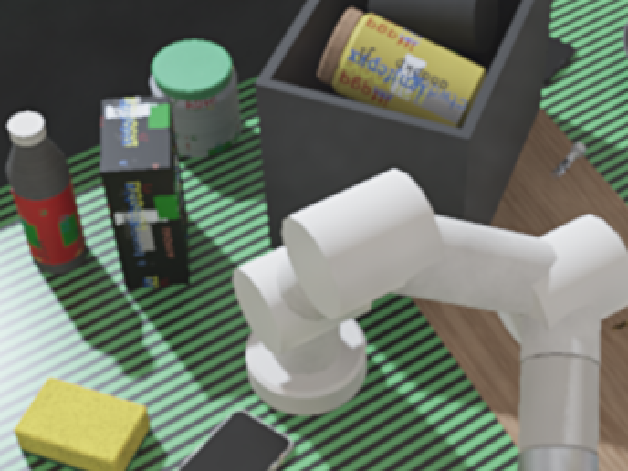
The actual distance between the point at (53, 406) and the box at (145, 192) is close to 0.21 meters.
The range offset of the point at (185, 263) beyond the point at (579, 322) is 0.27 meters.
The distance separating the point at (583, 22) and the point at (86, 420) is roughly 0.78 meters.
